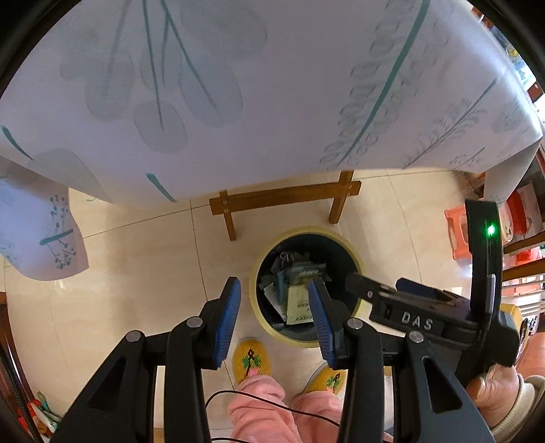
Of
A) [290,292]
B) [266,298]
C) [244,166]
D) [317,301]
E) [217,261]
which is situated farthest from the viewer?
[217,261]

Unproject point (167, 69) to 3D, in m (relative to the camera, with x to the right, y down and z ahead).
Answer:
(-0.037, -0.057, 0.050)

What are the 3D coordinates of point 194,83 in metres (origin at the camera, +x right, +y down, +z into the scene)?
(-0.029, -0.055, 0.061)

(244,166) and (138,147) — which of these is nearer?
(138,147)

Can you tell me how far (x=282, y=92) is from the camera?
0.245 ft

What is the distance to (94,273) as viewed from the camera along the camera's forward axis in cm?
54.1

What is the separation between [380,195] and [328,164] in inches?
27.70

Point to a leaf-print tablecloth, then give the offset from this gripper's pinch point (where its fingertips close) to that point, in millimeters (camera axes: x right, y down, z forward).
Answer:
(259,85), offset (-5, -93, -61)

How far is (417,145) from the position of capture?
0.127 metres

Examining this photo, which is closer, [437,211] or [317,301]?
[317,301]

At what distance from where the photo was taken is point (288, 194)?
0.511 metres

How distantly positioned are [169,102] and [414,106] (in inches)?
4.97

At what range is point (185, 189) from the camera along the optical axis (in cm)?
14.0

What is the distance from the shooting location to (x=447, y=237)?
738mm

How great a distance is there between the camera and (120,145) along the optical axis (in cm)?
7.7

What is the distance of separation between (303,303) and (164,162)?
0.420 m

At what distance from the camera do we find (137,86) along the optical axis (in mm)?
52

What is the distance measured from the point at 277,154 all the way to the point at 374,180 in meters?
0.757
